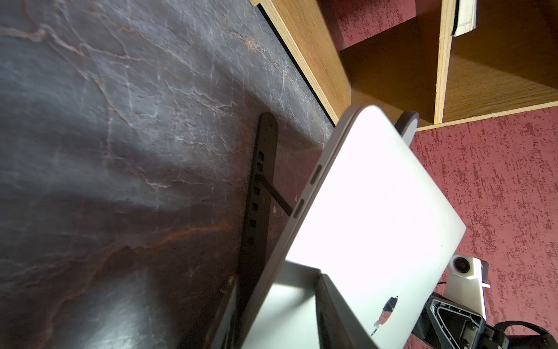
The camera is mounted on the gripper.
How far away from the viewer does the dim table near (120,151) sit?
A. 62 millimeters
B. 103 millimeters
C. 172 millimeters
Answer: B
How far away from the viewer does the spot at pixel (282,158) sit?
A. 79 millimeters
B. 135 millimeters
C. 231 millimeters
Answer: C
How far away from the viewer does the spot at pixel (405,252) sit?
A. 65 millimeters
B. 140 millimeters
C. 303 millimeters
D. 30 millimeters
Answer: B
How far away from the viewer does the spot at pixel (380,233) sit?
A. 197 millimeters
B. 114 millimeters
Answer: B
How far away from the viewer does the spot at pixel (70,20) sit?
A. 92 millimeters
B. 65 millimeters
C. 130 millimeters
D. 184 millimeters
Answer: A
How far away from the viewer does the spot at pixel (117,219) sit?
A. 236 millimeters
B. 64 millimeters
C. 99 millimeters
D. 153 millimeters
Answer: C
